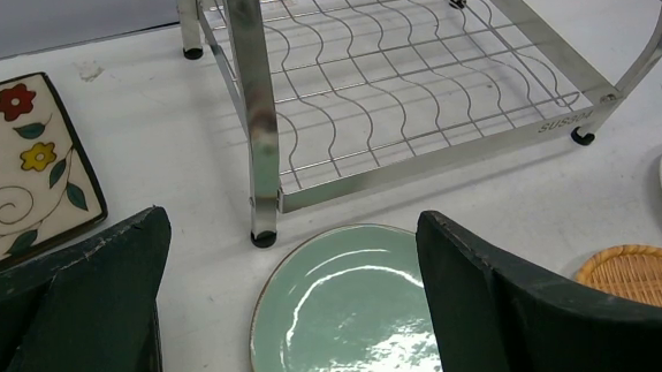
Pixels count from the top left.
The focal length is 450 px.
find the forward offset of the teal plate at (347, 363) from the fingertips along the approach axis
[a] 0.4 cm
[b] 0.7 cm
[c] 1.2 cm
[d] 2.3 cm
[d]
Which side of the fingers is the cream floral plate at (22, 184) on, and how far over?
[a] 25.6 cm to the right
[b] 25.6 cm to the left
[b]
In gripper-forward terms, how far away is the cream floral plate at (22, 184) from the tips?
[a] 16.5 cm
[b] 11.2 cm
[a]
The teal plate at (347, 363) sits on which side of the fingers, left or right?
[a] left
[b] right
[b]
